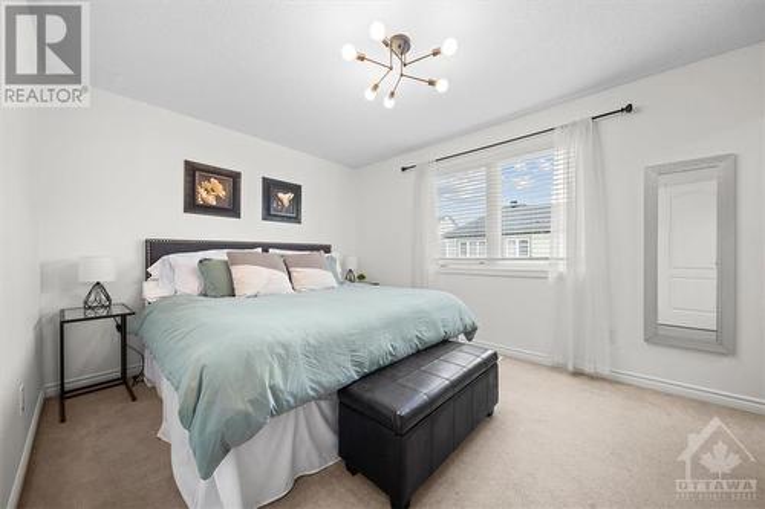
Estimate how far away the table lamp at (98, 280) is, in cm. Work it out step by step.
Opposite edges: (96, 256), (96, 310)
Real size: about 39.6 cm
Apparent size = 310 - 256 = 54 px
Focal length: about 290 px
Depth = focal length * real size / apparent size = 290 * 39.6 / 54 = 212.7 cm
